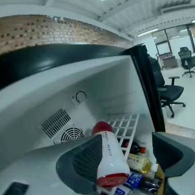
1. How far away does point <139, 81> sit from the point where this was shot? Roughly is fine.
8 inches
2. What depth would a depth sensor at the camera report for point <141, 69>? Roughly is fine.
8 inches
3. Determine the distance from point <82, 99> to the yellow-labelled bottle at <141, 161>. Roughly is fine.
13 inches
